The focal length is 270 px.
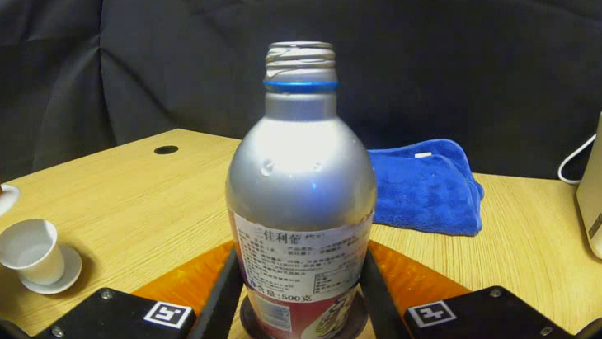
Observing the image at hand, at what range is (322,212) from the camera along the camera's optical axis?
0.084 m

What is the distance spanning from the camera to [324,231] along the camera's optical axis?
0.087 metres

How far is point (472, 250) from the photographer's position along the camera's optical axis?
0.251 metres

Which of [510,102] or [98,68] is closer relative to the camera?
[510,102]

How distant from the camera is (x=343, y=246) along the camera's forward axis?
0.309ft

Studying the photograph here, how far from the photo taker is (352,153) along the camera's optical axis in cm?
9.1

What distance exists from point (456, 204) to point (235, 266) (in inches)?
11.99

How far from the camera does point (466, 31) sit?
0.272 metres

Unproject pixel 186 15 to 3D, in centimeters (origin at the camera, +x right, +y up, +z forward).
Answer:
(-25.9, 38.0, 45.5)

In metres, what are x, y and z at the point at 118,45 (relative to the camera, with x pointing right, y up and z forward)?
(-0.555, 0.396, 0.571)

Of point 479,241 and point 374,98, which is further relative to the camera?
point 374,98

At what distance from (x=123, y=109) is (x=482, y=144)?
917 millimetres

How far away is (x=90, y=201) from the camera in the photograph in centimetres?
34.0

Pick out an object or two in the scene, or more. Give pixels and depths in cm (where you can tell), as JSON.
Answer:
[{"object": "round dark coaster", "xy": [264, 335]}, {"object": "printed label", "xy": [301, 261], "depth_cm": 9.3}, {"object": "folded blue cloth", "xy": [428, 185], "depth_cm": 36.5}]

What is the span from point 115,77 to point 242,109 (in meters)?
0.483

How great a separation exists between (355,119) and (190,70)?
0.395 m

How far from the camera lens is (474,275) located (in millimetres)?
216

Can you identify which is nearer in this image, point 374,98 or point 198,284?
point 198,284
